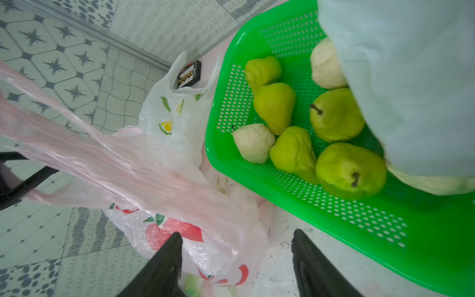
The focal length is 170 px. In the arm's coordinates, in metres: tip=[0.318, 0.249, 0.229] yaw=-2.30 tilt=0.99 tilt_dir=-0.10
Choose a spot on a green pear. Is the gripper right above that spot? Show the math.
Green pear: pixel (350, 169)
Where the gripper would land: (309, 220)
Error right in the picture: about 0.044 m
Error up in the picture: about 0.049 m
Picture right, in the arm's axes = (cos(yaw), sin(yaw)) = (cos(-2.30), sin(-2.30)) = (-0.666, -0.746)
Picture up, in the arm's axes = (-sin(yaw), cos(yaw)) = (0.746, -0.666)
Move = error right * picture right + error up * picture up = 0.044 * (-0.666, -0.746) + 0.049 * (0.746, -0.666) = (0.007, -0.065) m
Goal = tip + move = (0.318, 0.249) + (0.007, -0.065) = (0.325, 0.184) m
Length of the move = sqrt(0.007^2 + (-0.065)^2) = 0.065 m
Lined up (within 0.02 m)? 0.065 >= 0.02, so no
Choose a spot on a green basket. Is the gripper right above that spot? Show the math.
Green basket: pixel (409, 228)
Where the gripper would land: (309, 220)
Error right in the picture: about 0.079 m
Error up in the picture: about -0.004 m
Picture right, in the arm's axes = (cos(yaw), sin(yaw)) = (cos(-2.30), sin(-2.30)) = (-0.666, -0.746)
Picture up, in the arm's axes = (-sin(yaw), cos(yaw)) = (0.746, -0.666)
Move = error right * picture right + error up * picture up = 0.079 * (-0.666, -0.746) + (-0.004) * (0.746, -0.666) = (-0.056, -0.056) m
Goal = tip + move = (0.318, 0.249) + (-0.056, -0.056) = (0.262, 0.193) m
Length of the move = sqrt((-0.056)^2 + (-0.056)^2) = 0.079 m
Lined up (within 0.02 m)? 0.079 >= 0.02, so no
